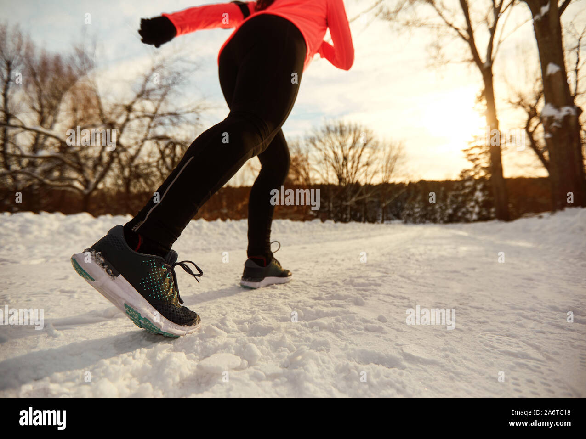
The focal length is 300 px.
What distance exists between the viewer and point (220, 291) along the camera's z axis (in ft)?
5.48

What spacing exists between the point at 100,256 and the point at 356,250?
2.96m

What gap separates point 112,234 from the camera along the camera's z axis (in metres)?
0.92

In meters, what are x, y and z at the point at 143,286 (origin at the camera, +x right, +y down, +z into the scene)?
(-0.45, 0.20, 0.91)

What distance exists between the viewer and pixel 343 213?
21.7 metres

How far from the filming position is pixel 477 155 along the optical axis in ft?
76.4

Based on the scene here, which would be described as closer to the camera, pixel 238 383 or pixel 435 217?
pixel 238 383

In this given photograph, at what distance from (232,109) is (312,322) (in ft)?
2.79

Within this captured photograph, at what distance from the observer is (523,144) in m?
17.6

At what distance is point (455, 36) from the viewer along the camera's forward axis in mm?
9965

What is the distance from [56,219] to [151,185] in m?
3.42

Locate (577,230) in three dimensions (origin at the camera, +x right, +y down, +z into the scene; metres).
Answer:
(3.75, 0.14, 3.97)

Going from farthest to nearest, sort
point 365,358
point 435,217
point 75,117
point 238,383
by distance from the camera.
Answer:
point 435,217 > point 75,117 > point 365,358 > point 238,383

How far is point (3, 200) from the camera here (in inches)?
292

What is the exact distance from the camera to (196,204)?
0.95 meters

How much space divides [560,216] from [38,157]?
36.2ft

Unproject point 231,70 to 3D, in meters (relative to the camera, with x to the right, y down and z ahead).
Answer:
(-0.30, -0.73, 1.49)

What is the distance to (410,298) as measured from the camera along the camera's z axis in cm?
146

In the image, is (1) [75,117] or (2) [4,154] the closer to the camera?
(2) [4,154]

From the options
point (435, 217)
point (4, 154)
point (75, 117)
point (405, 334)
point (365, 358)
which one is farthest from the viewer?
point (435, 217)

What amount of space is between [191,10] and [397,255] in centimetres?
246

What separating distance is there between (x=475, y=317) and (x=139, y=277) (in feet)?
4.02

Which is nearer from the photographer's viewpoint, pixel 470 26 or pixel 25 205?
pixel 25 205
